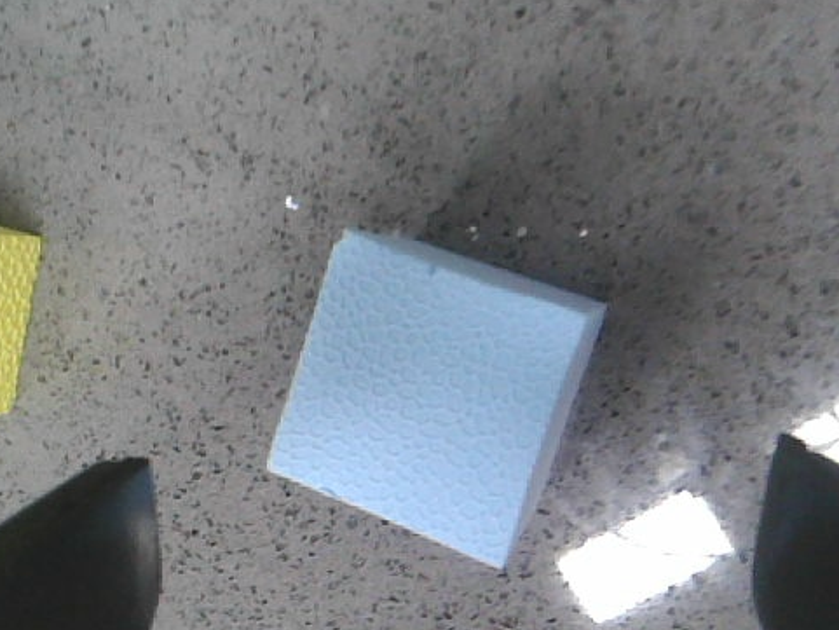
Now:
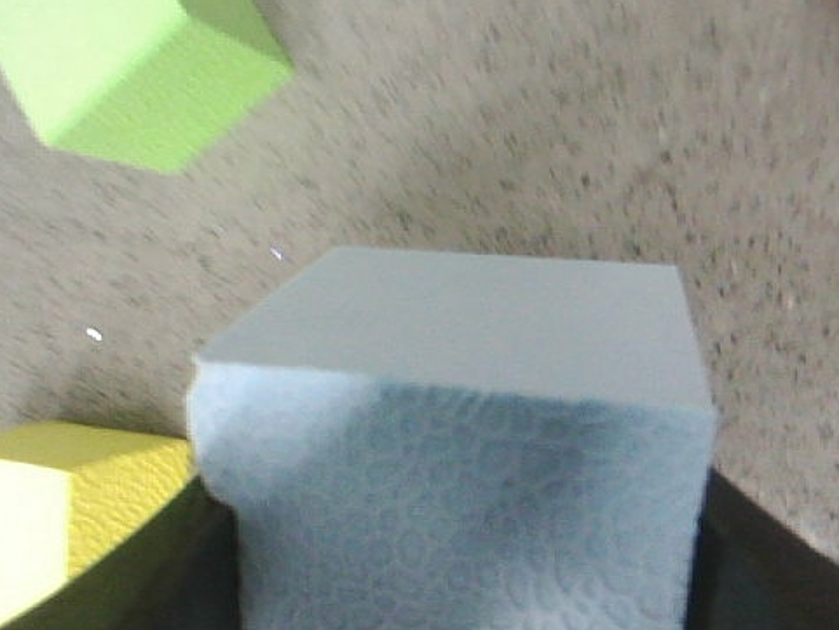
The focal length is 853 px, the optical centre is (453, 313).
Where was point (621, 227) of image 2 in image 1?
[550, 69]
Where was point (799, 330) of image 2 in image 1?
[714, 201]
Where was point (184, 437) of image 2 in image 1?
[38, 234]
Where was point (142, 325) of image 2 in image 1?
[5, 105]
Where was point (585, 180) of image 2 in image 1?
[520, 13]
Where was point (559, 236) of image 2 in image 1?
[482, 69]
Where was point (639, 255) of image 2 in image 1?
[564, 102]
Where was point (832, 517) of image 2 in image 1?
[712, 400]
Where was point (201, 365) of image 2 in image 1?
moved
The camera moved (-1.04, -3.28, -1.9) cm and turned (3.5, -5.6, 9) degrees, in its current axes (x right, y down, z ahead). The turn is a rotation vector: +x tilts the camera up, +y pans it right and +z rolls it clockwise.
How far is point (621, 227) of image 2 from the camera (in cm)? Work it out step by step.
Same point in image 1: (550, 69)
Lens distortion: small
Without the rotation = (550, 69) rotated by (-3.5, 5.6, -9) degrees = (598, 103)
Shift in y = 103 - 227 = -124 px
Pixels from centre = 103 - 313 = -210 px
Depth = (focal length * move down - pixels from centre * move ahead) / shift = (853 * (-3.28) - (-210) * (-1.9)) / (-124) = (-2797.84 - 399) / (-124) = -3196.84 / (-124) = 25.8 cm
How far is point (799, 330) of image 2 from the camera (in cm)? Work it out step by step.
Same point in image 1: (714, 201)
Lens distortion: small
Without the rotation = (714, 201) rotated by (-3.5, 5.6, -9) degrees = (788, 203)
Shift in y = 203 - 330 = -127 px
Pixels from centre = 203 - 313 = -110 px
Depth = (focal length * move down - pixels from centre * move ahead) / shift = (853 * (-3.28) - (-110) * (-1.9)) / (-127) = (-2797.84 - 209) / (-127) = -3006.84 / (-127) = 23.7 cm
